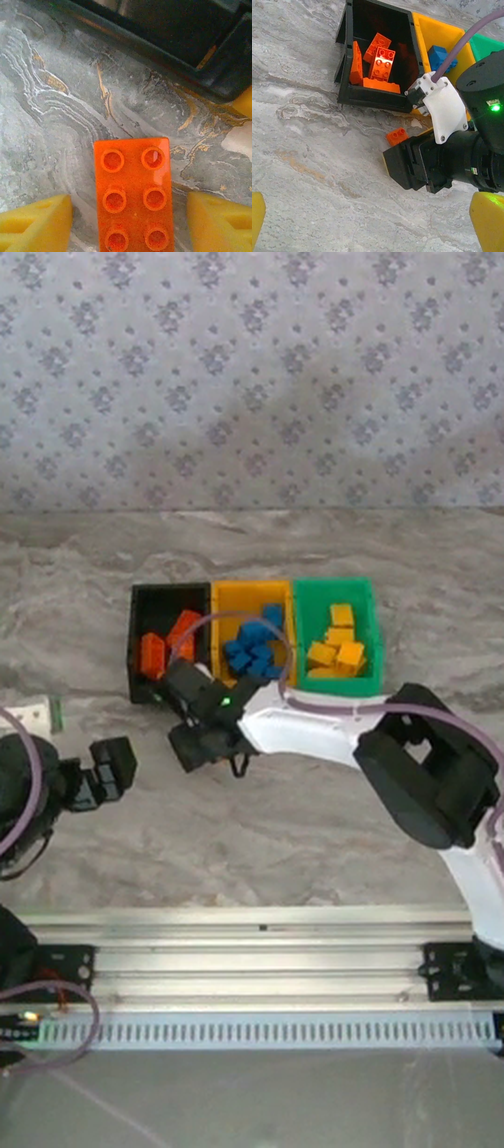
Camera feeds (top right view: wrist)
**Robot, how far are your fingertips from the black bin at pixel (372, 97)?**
8.9 inches

